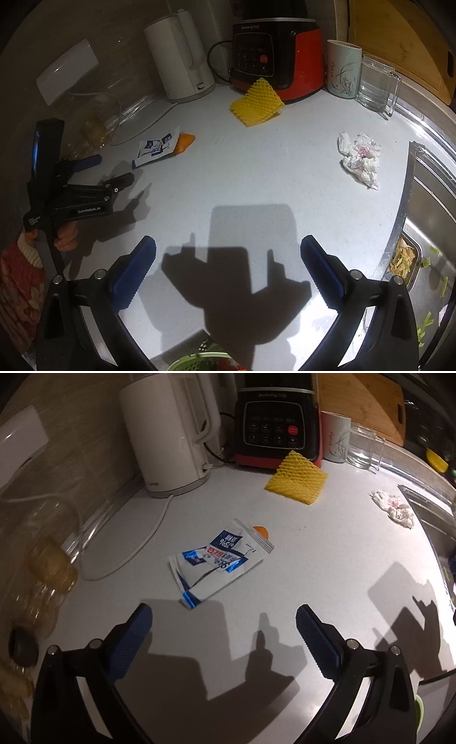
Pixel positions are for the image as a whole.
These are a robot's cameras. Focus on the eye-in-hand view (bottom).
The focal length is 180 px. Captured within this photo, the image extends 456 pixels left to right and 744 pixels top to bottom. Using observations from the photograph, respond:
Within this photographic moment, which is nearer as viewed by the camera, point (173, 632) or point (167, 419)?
point (173, 632)

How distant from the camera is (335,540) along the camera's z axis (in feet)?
0.686

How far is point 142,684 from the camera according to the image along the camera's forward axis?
0.129m

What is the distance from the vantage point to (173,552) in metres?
0.232

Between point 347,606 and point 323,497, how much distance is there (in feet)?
0.655

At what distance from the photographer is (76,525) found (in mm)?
257

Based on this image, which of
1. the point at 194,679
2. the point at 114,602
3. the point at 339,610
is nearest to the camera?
the point at 194,679

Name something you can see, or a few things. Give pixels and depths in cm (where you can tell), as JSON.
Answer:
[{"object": "orange peel", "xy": [261, 530], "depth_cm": 22.8}, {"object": "yellow foam net", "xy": [296, 480]}, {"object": "blue-and-white empty wrapper", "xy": [219, 560], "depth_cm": 19.7}, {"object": "white kettle", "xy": [169, 436], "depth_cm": 24.2}]

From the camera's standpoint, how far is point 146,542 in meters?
0.251

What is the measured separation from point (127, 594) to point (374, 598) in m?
0.299

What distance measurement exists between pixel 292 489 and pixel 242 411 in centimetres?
19.4

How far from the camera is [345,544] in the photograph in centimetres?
20.3

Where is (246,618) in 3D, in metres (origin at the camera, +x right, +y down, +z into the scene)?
(0.017, 0.057, 0.165)

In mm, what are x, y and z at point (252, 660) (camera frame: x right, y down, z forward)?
(22, 90, 139)

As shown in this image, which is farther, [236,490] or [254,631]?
[236,490]

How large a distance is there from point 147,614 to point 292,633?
0.125 m

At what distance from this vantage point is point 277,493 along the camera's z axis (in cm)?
28.8

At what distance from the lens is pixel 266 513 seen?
0.257 m
